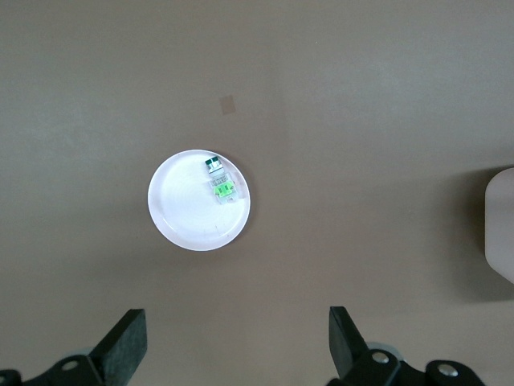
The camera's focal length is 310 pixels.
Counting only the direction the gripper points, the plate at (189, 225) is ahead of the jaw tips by 41.8 centimetres.
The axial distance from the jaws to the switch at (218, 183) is 38.3 centimetres.
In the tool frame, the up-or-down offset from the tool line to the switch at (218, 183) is 5.1 centimetres up.
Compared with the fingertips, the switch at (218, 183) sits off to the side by 6.1 centimetres left.
